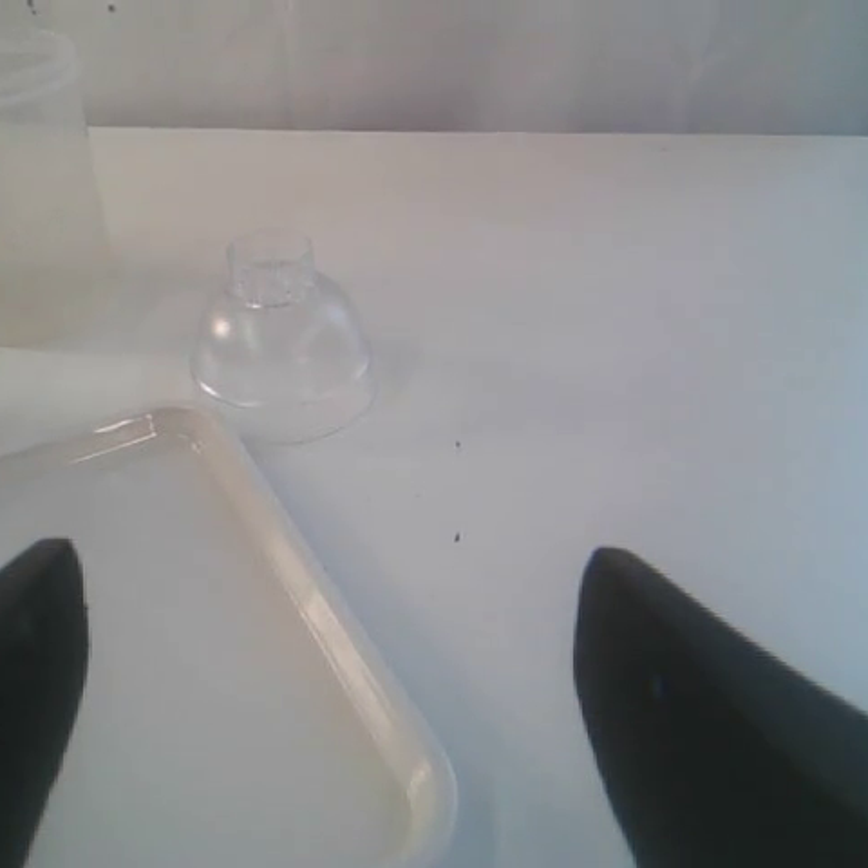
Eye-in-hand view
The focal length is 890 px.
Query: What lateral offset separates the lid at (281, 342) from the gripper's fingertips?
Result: left: 1.6 cm
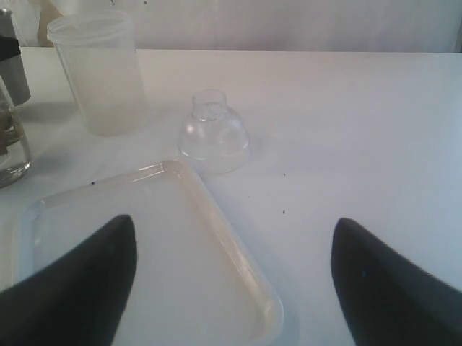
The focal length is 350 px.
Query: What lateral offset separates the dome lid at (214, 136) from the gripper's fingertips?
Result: left: 1.6 cm
